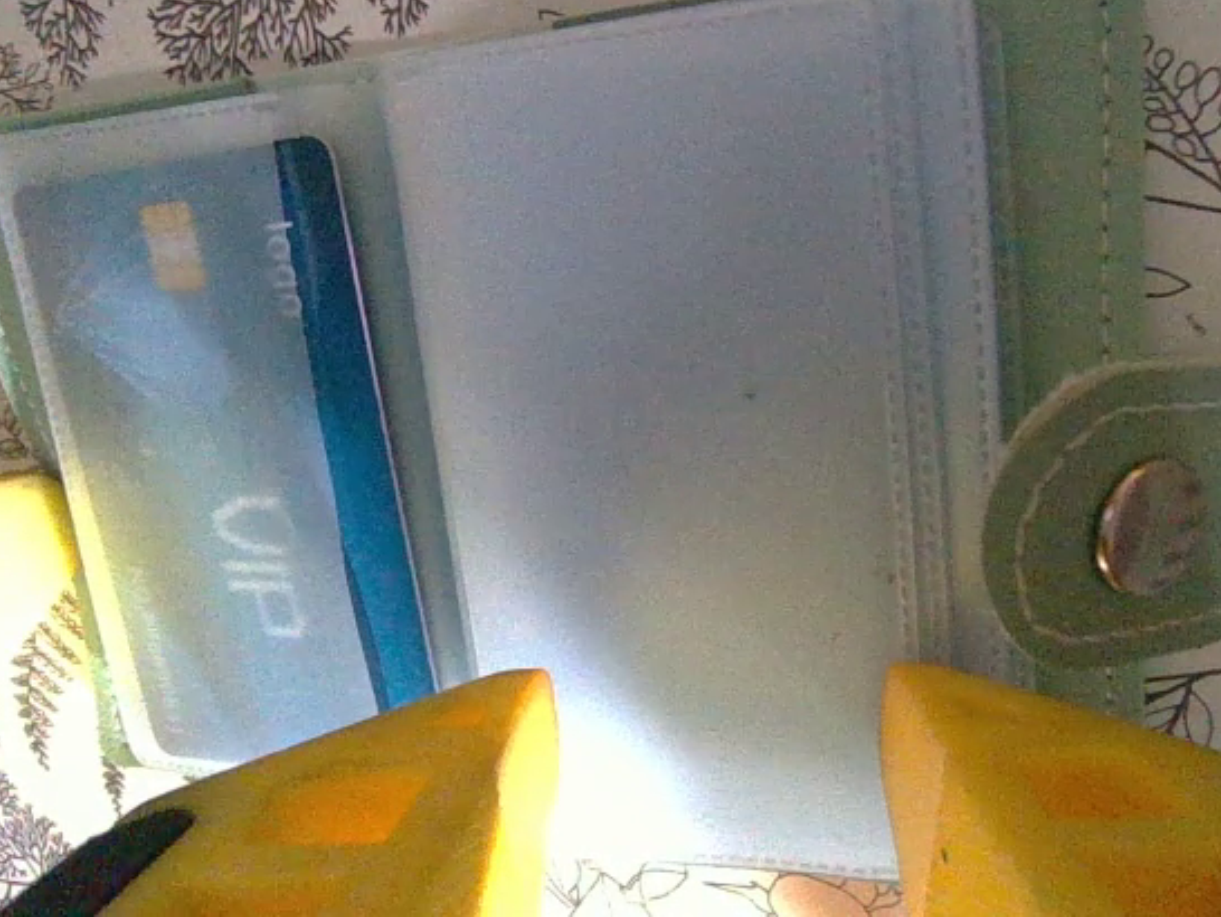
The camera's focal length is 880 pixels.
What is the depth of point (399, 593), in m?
0.115
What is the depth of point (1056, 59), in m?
0.086
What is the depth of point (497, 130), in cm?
9.8
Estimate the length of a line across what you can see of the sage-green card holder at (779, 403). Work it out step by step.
True span ≈ 10.4 cm
Opposite edges: (619, 19), (770, 862)
Span in the image = √((770 - 619)² + (862 - 19)²) = 856 px
